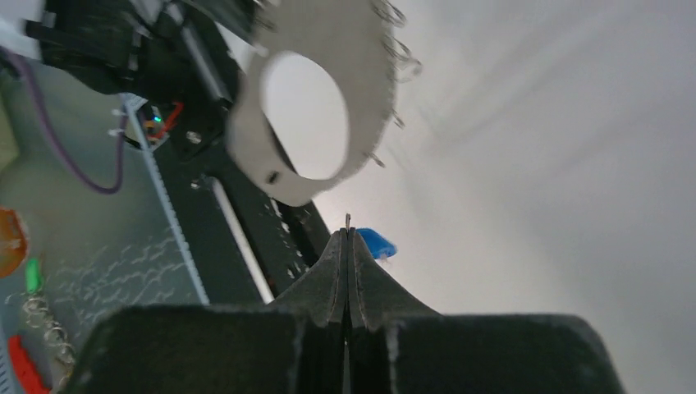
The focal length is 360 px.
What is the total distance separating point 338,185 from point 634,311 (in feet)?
0.820

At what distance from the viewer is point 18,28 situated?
27.7cm

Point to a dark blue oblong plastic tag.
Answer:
[376, 244]

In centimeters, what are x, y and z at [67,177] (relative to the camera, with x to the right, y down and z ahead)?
(-39.4, -2.7, 48.6)

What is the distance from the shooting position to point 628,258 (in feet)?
0.831

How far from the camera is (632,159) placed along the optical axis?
260 mm

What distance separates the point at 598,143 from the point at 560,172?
0.035 m

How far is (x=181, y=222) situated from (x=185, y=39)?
0.223 metres

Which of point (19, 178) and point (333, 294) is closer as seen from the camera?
point (333, 294)

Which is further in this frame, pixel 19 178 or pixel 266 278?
pixel 19 178

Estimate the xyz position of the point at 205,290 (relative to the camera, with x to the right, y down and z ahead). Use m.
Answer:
(-0.155, 0.099, 0.376)

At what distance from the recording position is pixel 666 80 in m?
0.259

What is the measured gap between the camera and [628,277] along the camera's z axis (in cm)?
25.2

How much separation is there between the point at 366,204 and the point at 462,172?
90mm

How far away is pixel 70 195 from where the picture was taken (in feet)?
1.568

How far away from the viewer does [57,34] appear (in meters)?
0.288

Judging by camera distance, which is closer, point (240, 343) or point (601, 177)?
point (240, 343)

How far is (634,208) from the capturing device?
0.256 m
